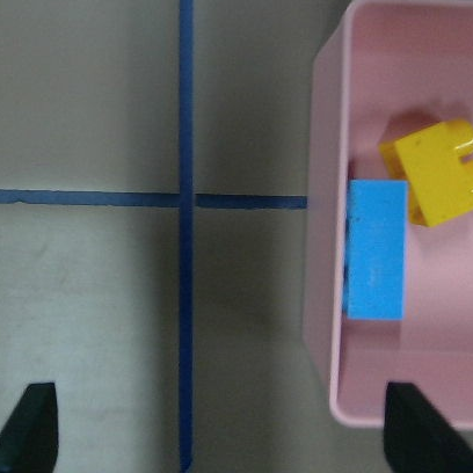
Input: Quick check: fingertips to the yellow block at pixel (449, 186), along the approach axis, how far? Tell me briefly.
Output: Still 216 mm.
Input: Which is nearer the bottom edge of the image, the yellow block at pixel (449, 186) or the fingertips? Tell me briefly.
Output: The fingertips are closer to the bottom edge than the yellow block at pixel (449, 186).
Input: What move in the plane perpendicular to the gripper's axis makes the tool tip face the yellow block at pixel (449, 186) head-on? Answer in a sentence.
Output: Adjust 169 mm right and 41 mm up.
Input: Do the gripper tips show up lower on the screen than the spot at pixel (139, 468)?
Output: No.
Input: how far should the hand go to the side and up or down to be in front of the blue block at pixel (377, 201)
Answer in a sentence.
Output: Go 118 mm right and 31 mm up.
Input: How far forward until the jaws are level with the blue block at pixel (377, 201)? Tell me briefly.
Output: Approx. 212 mm.
